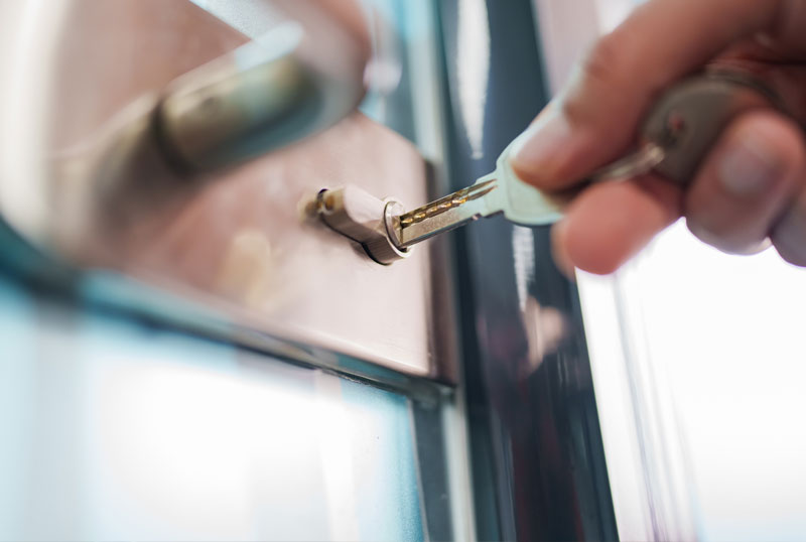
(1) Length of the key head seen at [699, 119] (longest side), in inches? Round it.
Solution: I'd put the key head seen at [699, 119] at 1 inch.
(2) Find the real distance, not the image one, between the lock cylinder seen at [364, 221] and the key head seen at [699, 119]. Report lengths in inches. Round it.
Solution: About 3 inches, straight-line.
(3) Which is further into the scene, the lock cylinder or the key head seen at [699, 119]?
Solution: The lock cylinder, by depth.
